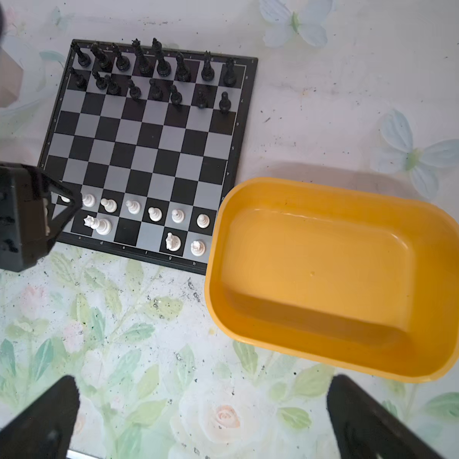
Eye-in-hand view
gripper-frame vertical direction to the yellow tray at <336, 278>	Down.
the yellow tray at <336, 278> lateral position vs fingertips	Right 16.5 cm.
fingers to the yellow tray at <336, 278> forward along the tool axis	19.9 cm.
